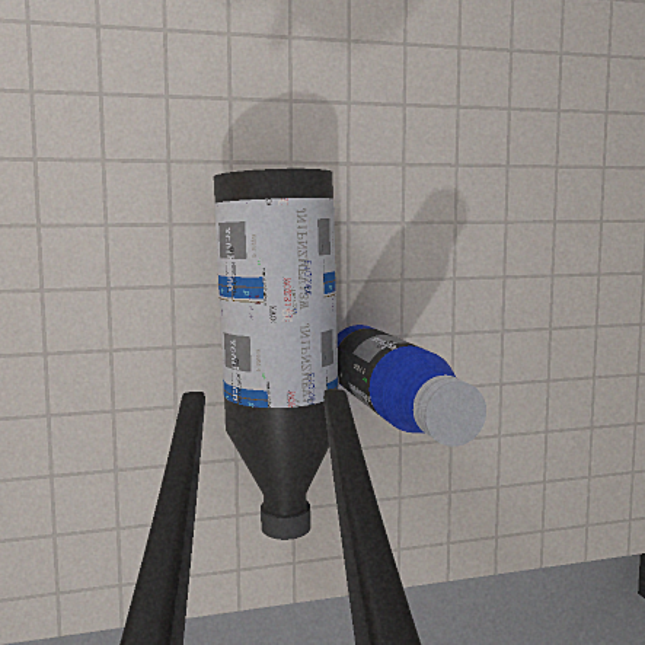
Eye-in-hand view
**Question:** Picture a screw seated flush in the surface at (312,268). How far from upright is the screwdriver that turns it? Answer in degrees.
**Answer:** 23

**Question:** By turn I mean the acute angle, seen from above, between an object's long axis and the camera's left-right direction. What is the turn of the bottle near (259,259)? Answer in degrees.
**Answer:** 88

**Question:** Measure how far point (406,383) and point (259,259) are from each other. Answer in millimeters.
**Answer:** 96

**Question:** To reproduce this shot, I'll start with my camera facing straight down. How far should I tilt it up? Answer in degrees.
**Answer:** 19

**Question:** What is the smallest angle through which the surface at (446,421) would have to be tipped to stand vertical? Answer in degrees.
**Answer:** 90

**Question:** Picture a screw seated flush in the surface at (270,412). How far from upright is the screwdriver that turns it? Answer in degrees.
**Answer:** 23

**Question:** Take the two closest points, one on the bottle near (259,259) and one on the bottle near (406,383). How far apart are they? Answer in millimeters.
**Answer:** 5

